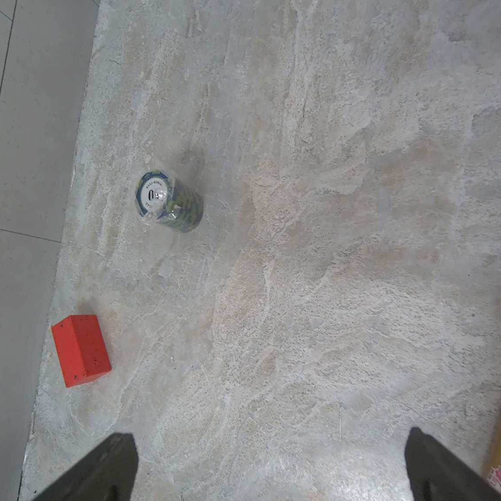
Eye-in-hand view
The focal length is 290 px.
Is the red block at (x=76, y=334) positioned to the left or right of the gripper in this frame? left
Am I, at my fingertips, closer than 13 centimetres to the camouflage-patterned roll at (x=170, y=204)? nope
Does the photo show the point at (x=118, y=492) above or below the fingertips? below
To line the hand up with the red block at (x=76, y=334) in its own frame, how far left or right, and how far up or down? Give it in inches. left by 7 inches, down by 3 inches
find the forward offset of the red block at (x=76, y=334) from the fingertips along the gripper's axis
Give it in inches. 6 inches
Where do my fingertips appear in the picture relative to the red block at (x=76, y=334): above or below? below
